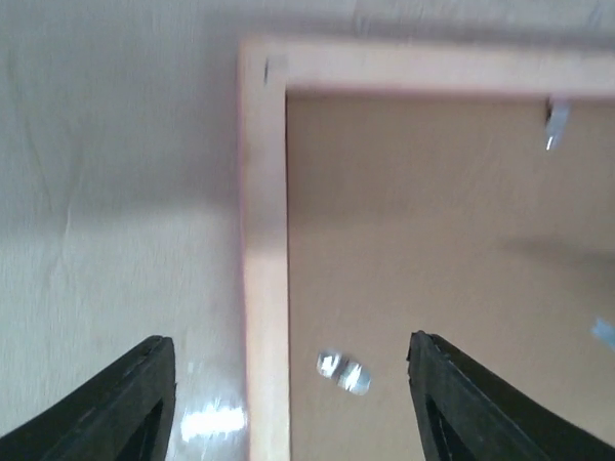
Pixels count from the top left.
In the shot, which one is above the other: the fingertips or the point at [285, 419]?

the fingertips

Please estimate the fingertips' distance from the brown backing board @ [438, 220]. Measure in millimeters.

89 mm

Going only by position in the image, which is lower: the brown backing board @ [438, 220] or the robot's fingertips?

the robot's fingertips

